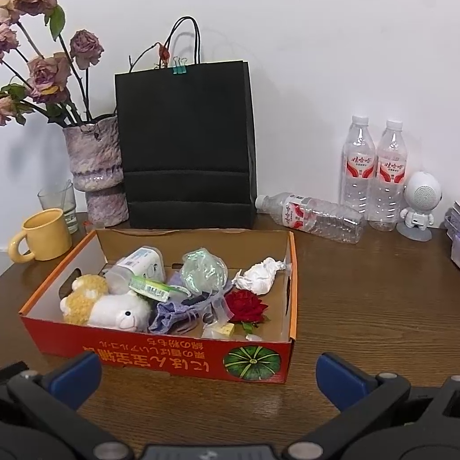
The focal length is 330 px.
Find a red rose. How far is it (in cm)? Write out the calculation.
Pixel: (247, 307)
Endpoints: (245, 322), (246, 290)
Span in the image = √((246 - 245)² + (322 - 290)²) = 32 px
Physical span ≈ 4.2 cm
Distance from the camera = focal length × physical span / span in the image = 330 × 4.2 / 32 = 43.3 cm
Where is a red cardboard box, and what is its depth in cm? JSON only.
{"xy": [235, 359], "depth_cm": 32.7}
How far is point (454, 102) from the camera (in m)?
0.459
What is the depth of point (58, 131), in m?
0.733
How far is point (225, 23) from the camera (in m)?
0.507
